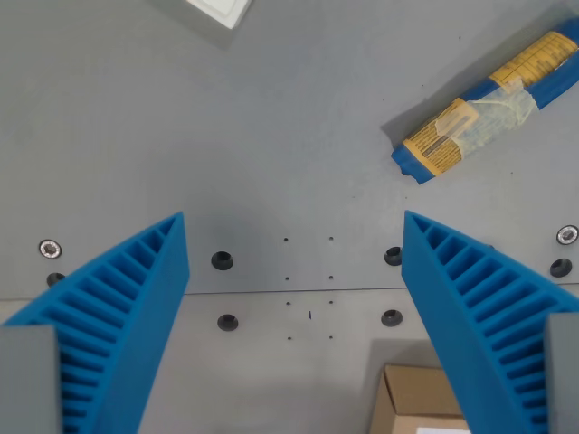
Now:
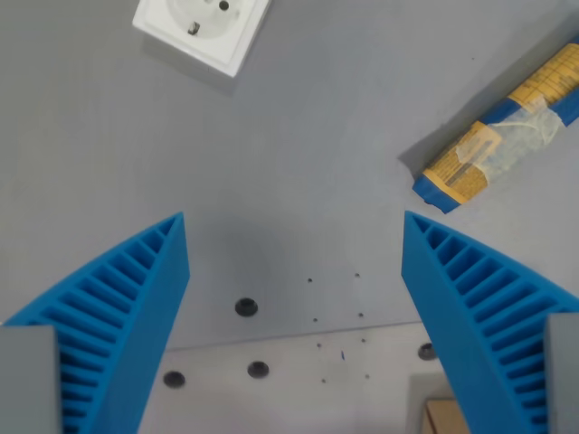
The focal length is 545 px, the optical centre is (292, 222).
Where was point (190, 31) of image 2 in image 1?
out of view
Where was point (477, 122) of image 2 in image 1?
[457, 99]
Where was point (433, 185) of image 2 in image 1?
[411, 155]
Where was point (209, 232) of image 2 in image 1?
[192, 183]
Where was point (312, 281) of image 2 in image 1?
[287, 241]
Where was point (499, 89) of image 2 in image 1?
[481, 69]
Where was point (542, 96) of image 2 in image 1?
[520, 77]
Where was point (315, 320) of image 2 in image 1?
[287, 279]
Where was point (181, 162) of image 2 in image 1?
[171, 110]
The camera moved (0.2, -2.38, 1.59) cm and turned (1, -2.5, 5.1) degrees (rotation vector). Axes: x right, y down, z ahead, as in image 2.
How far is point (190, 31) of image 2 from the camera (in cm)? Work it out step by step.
Match in image 1: out of view, so can't triangulate
Estimated depth: about 29.7 cm
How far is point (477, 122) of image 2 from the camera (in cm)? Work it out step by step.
Match in image 1: (457, 99)
Lens distortion: small
With the camera's turn undone = (457, 99) rotated by (-1, 2.5, -5.1) degrees = (471, 92)
Parallax in y = 92 - 122 = -30 px
Pixels from centre = 92 - 222 = -130 px
Depth = (focal length * move down - pixels from centre * move ahead) / parallax = (545 * (-2.38) - (-130) * 1.59) / (-30) = (-1297.1 - (-206.7)) / (-30) = -1090.4 / (-30) = 36.3 cm
